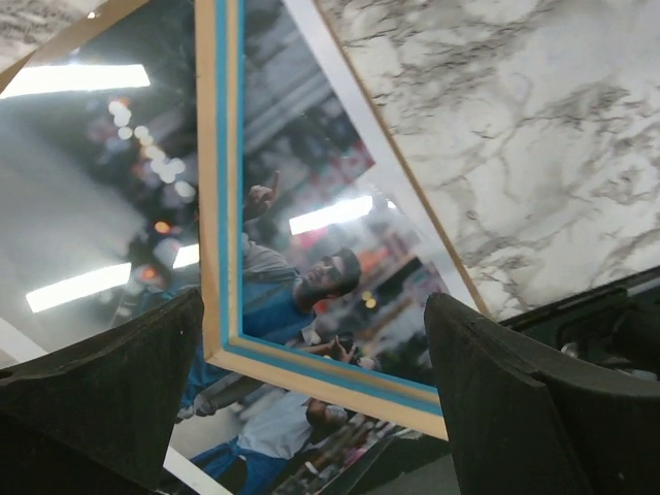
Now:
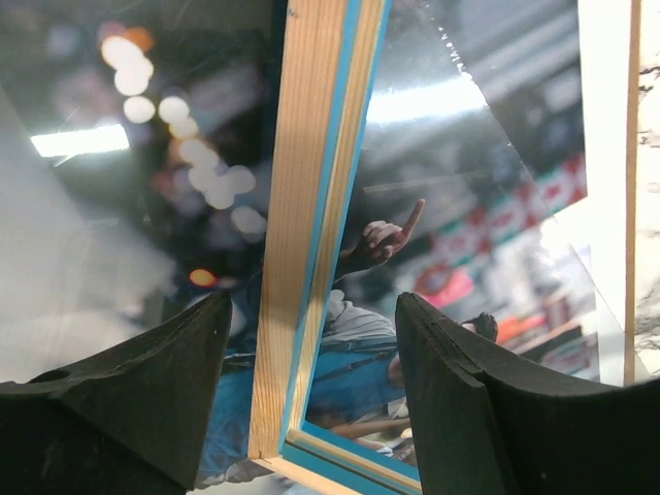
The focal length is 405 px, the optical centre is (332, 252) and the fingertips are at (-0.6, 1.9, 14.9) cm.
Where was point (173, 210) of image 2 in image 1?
[143, 185]
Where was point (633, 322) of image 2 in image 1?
[458, 256]
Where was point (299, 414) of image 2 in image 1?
[235, 326]
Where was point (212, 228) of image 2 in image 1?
[165, 194]
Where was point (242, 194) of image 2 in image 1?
[179, 173]
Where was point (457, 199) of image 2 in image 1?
[298, 169]
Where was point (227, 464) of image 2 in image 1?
[193, 394]
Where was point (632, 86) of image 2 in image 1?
[371, 103]
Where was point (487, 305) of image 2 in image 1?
[343, 241]
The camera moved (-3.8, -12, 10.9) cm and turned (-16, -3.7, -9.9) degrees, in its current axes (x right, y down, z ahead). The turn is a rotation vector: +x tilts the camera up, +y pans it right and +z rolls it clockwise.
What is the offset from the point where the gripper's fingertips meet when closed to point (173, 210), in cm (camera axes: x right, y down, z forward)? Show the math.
Same point in image 1: (143, 185)
Lens distortion: small
Corrected for the turn = (143, 185) rotated by (16, 3.7, 9.9) degrees = (182, 31)
Shift in y = 31 − 210 = -179 px
Pixels from centre = 31 − 252 = -221 px
Depth = (focal length × move down − pixels from centre × move ahead) ÷ shift = (405 × (-12) − (-221) × 10.9) ÷ (-179) = (-4860 − (-2408.9)) ÷ (-179) = -2451.1 ÷ (-179) = 13.7 cm
Right of the camera = (x − centre x) × depth ÷ focal length = (173 − 332) × 13.7 ÷ 405 = -5.4 cm
Down from the camera = (y − centre y) × depth ÷ focal length = (210 − 252) × 13.7 ÷ 405 = -1.4 cm
From the fingertips = (right, down, depth) − fingertips = (-5.4, -1.4, 13.7) − (-0.6, 1.9, 14.9) = (-4.8, -3.3, -1.2) cm
Is that point where the fingertips would close? no
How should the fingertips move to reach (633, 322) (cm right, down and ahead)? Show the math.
Same point in image 1: (458, 256)
Lens distortion: small
Corrected for the turn = (458, 256) rotated by (16, 3.7, 9.9) degrees = (499, 165)
Shift in y = 165 − 322 = -157 px
Pixels from centre = 165 − 252 = -87 px
Depth = (focal length × move down − pixels from centre × move ahead) ÷ shift = (405 × (-12) − (-87) × 10.9) ÷ (-157) = (-4860 − (-948.3)) ÷ (-157) = -3911.7 ÷ (-157) = 24.9 cm
Right of the camera ≈ 18.8 cm
Down from the camera ≈ 4.3 cm
From the fingertips = (right, down, depth) − fingertips = (18.8, 4.3, 24.9) − (-0.6, 1.9, 14.9) = (19.4, 2.4, 10.0) cm
Is that point where the fingertips would close? no
